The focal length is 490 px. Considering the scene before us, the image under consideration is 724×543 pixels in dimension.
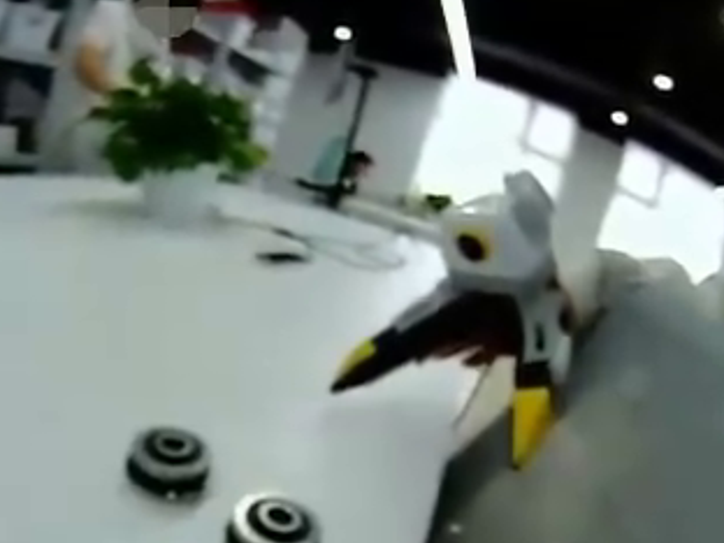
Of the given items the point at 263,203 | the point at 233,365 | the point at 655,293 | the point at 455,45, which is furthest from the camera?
the point at 455,45

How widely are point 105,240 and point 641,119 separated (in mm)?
5273

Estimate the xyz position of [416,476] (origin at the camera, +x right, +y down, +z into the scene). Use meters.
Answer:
(0.039, 0.132, 0.305)

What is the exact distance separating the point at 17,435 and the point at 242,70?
4172 millimetres

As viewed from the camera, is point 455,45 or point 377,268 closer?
point 377,268

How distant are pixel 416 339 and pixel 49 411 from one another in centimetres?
25.9

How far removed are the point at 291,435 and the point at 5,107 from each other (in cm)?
279.4

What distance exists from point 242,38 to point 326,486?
393.3cm

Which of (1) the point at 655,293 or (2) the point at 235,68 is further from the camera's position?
(2) the point at 235,68

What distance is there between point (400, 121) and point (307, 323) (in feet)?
15.982

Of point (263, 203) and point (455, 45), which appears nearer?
point (263, 203)

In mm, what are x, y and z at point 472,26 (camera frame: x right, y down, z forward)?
(1129, -2368, 4257)

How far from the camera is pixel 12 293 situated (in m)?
0.378

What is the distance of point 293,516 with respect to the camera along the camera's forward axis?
20.1 centimetres

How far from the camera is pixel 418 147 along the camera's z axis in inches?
200.00

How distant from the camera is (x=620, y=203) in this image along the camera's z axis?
185.62 inches

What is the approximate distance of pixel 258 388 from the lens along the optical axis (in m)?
0.352

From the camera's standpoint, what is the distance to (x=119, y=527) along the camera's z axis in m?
0.176

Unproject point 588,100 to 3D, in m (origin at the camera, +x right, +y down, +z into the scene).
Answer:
(2.424, -1.898, 4.658)

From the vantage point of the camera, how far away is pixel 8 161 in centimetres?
210.8

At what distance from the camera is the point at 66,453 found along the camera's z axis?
8.18 inches

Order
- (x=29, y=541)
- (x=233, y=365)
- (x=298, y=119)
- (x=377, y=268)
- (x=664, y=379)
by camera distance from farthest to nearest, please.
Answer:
(x=298, y=119) > (x=377, y=268) > (x=233, y=365) > (x=664, y=379) > (x=29, y=541)

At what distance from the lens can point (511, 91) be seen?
4.878m
